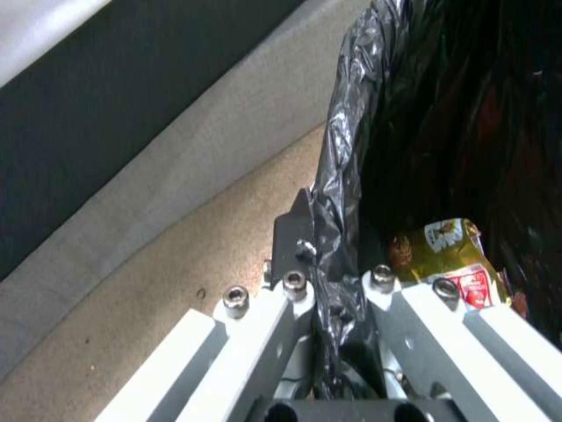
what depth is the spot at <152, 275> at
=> 54.4 cm.
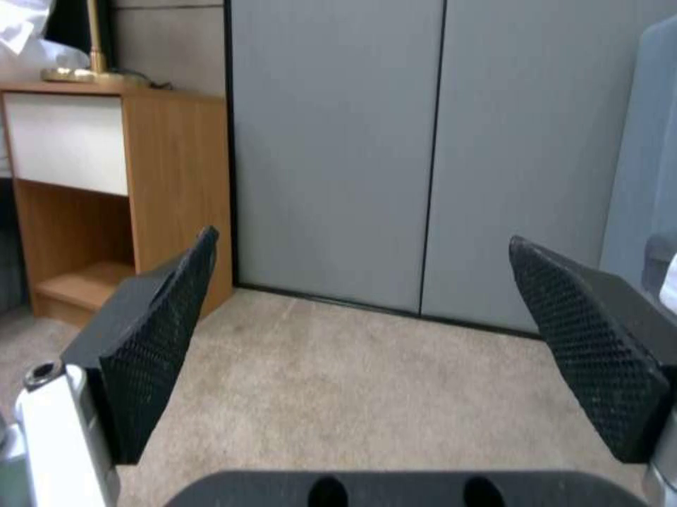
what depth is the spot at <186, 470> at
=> 52.7 cm.
